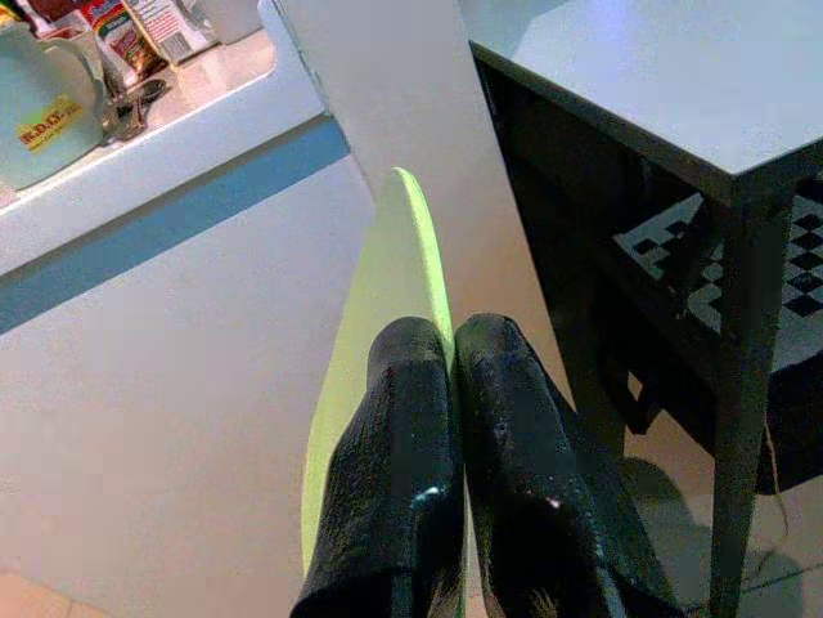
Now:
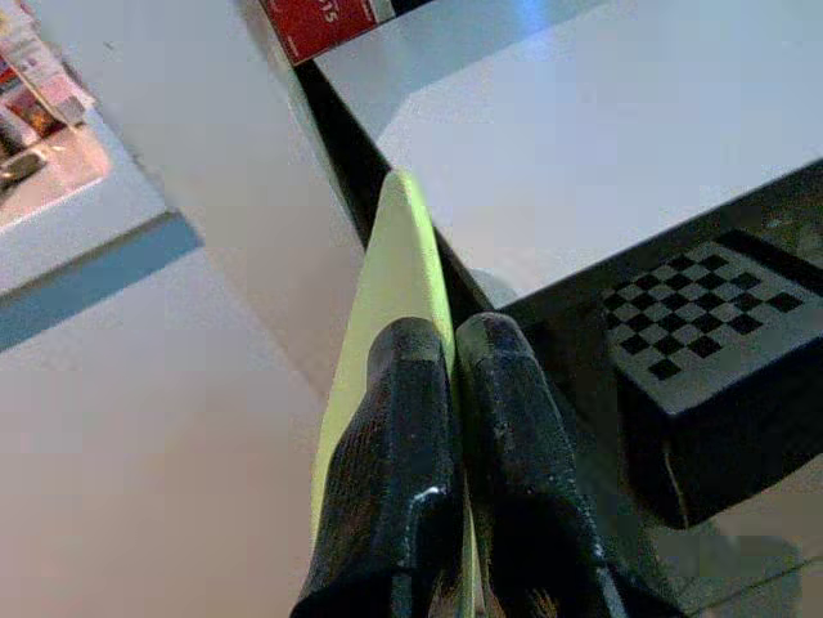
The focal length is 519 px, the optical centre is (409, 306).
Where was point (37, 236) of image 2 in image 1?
[199, 134]
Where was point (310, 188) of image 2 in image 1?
[465, 93]
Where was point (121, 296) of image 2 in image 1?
[263, 205]
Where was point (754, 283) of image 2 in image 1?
out of view
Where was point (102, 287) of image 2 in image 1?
[247, 195]
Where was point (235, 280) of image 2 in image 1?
[375, 192]
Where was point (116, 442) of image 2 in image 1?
[238, 359]
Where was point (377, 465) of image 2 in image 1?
on the gripper
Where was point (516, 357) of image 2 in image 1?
on the gripper
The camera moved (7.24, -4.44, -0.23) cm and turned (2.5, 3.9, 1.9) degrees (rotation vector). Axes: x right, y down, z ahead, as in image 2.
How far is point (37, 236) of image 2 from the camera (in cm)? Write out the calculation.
Same point in image 1: (199, 134)
Lens distortion: small
With the camera's turn undone = (199, 134) rotated by (-2.5, -3.9, -1.9) degrees = (154, 162)
Parallax in x = 154 - 37 = 117 px
Pixels from centre = 154 - 409 = -255 px
Depth = (focal length · move right - pixels from centre · move ahead) / parallax = (519 · 7.24 - (-255) · (-0.23)) / 117 = (3757.56 - 58.65) / 117 = 3698.91 / 117 = 31.6 cm
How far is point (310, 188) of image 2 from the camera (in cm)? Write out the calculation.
Same point in image 1: (465, 93)
Lens distortion: small
With the camera's turn undone = (465, 93) rotated by (-2.5, -3.9, -1.9) degrees = (422, 119)
Parallax in x = 422 - 310 = 112 px
Pixels from centre = 422 - 409 = 13 px
Depth = (focal length · move right - pixels from centre · move ahead) / parallax = (519 · 7.24 - 13 · (-0.23)) / 112 = (3757.56 - (-2.99)) / 112 = 3760.55 / 112 = 33.6 cm
